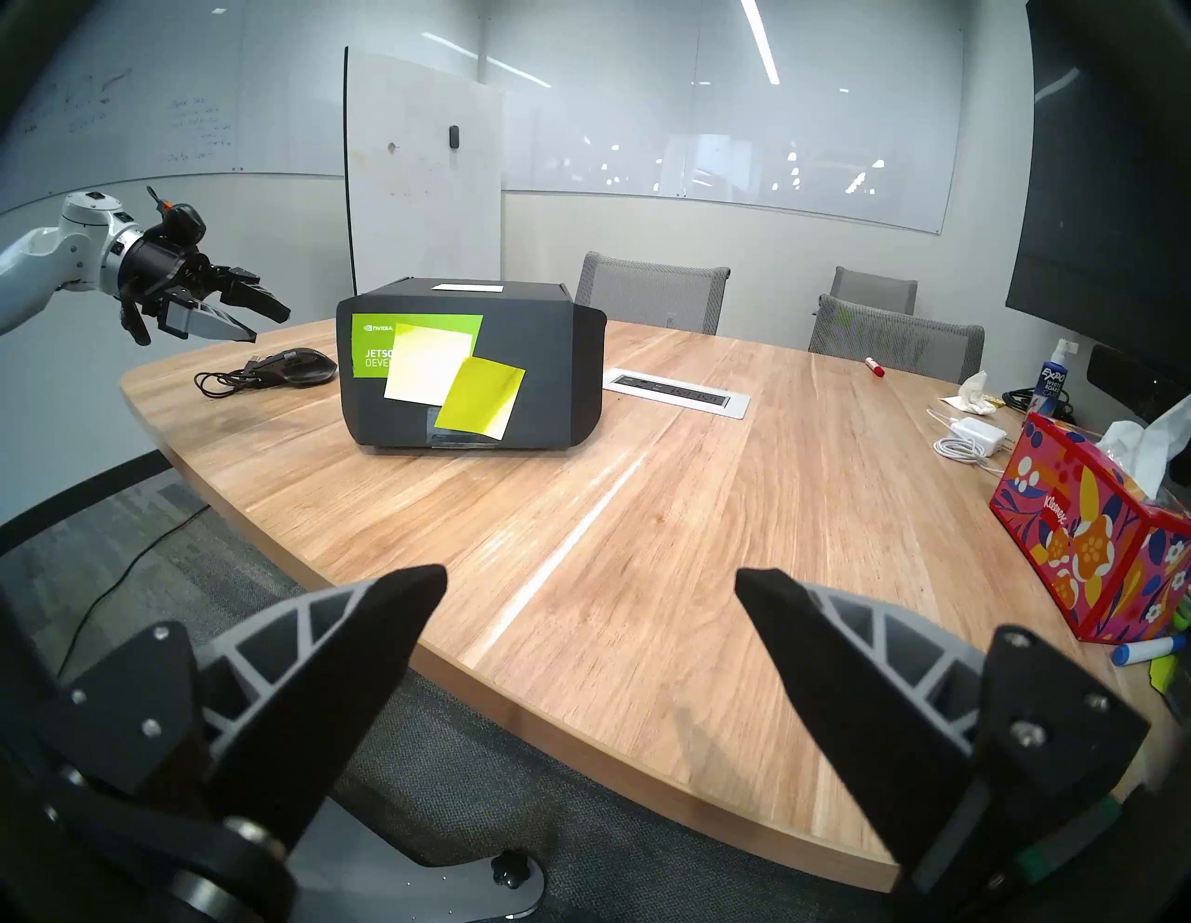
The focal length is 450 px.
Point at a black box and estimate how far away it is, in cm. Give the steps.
Location: (535, 331)
Endpoints: (339, 361), (603, 363)
Span in the image = sqrt((603 - 339)^2 + (363 - 361)^2) = 264 px
Actual span: about 27.8 cm
Depth = focal length * actual span / span in the image = 450 * 27.8 / 264 = 47.4 cm
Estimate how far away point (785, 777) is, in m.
0.20
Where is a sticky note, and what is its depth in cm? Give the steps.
Location: (481, 398)
Endpoints: (468, 431), (493, 361)
Span in the image = sqrt((493 - 468)^2 + (431 - 361)^2) = 74 px
Actual span: about 7.6 cm
Depth = focal length * actual span / span in the image = 450 * 7.6 / 74 = 46.2 cm
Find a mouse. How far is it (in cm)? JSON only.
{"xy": [299, 366], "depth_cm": 63.3}
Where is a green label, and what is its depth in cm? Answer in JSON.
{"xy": [374, 334], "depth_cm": 43.7}
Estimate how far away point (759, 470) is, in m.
0.50
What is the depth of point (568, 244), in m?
3.08
